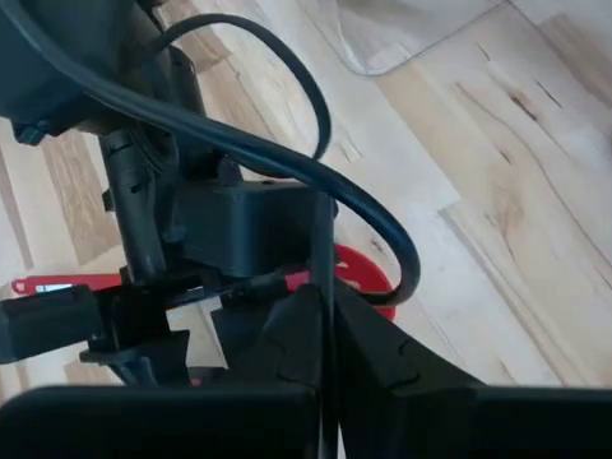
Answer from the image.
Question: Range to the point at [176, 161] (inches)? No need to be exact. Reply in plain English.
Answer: The distance between the lens and the point at [176, 161] is 7 in.

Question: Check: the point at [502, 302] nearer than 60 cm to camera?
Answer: yes

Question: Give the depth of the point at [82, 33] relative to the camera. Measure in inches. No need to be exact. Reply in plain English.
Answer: The distance from the camera to the point at [82, 33] is 5 in.

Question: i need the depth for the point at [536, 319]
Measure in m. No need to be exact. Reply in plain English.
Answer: The depth of the point at [536, 319] is 0.29 m.

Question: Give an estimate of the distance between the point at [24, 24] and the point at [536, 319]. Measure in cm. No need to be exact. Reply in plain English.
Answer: From the point at [24, 24] to the point at [536, 319] it is 32 cm.

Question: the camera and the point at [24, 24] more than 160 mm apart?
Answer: no

